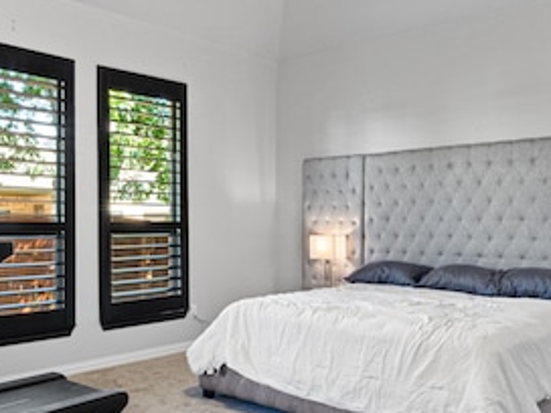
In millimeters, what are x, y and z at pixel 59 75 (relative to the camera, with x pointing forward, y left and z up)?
(4601, 1624, 975)

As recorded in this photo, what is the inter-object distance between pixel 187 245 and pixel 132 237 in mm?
586

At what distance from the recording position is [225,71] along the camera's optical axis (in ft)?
19.6

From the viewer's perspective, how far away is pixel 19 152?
4340 mm

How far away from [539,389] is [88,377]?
3.10 meters

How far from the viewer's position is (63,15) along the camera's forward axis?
4678 millimetres

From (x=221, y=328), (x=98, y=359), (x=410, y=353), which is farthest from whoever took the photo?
(x=98, y=359)

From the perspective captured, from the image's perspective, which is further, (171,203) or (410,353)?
(171,203)

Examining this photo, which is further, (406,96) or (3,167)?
(406,96)

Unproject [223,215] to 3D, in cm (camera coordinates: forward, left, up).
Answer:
(588, 50, -9)

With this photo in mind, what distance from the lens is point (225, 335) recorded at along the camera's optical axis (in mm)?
3925

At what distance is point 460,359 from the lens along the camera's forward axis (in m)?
2.91

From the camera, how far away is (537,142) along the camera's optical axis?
4.77 metres

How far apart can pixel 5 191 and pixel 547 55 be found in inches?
161

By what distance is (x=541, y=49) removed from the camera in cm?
484

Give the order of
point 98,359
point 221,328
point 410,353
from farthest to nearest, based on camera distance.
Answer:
point 98,359, point 221,328, point 410,353

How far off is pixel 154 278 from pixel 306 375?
2.20m

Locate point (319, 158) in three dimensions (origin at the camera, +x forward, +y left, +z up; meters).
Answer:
(6.12, -0.41, 0.46)

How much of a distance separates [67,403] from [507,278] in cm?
309

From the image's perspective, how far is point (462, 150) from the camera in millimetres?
5152

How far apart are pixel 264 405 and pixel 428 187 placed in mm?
2479

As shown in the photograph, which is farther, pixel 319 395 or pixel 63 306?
pixel 63 306

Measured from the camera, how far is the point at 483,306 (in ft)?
12.8
